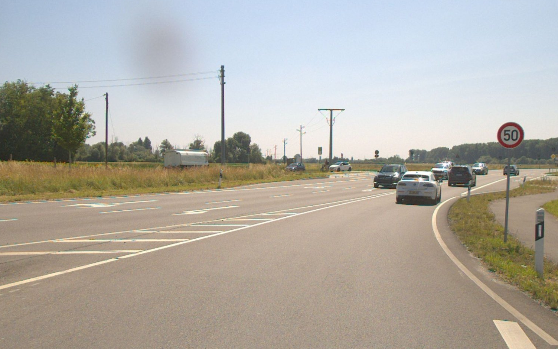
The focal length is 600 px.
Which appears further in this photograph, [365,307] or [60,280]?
[60,280]

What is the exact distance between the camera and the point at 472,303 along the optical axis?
7325 millimetres

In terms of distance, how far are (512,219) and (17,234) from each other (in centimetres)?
1778

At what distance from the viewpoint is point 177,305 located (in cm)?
660

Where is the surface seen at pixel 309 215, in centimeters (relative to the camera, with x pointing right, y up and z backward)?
(99, -124, -1918)

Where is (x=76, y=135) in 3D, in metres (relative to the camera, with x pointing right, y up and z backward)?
(-11.05, 2.02, -32.53)

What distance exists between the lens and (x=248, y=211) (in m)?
19.9

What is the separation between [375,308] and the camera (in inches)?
272

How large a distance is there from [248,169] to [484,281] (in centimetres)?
4365

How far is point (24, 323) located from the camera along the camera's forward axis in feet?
18.4

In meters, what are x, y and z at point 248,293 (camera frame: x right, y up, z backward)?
(-0.38, -1.38, -7.29)

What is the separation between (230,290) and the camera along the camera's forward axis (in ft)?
24.9

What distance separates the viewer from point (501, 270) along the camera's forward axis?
976cm

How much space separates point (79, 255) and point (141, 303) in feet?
11.2

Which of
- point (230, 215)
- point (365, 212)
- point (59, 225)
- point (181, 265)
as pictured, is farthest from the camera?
point (365, 212)

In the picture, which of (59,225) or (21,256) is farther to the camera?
(59,225)

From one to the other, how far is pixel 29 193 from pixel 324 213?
1263 cm

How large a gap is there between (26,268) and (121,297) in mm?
2293

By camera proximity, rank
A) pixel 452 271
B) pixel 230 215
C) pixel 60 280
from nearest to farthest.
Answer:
pixel 60 280, pixel 452 271, pixel 230 215

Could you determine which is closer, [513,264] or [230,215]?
[513,264]

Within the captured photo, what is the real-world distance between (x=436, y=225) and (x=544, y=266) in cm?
647

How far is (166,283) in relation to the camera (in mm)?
7806

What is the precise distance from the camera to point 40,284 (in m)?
7.38
